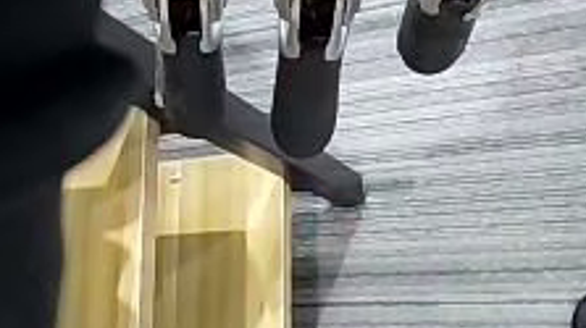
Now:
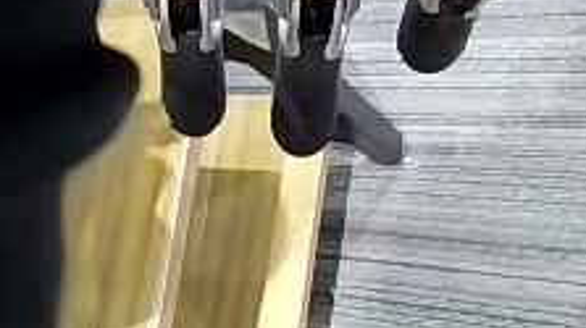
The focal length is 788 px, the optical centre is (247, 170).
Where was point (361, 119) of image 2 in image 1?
[317, 167]
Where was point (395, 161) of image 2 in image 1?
[357, 202]
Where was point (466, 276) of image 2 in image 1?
[444, 308]
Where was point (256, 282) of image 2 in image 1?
out of view
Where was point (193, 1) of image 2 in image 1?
on the gripper
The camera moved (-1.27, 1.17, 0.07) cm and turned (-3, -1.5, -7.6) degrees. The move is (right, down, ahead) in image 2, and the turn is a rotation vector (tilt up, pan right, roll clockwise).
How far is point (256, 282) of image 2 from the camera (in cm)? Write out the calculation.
In image 1: out of view, so can't triangulate
Depth by eye ≈ 52.3 cm
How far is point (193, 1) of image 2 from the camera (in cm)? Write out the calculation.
In image 1: it moves with the camera, so can't triangulate
Depth by eye ≈ 13.6 cm
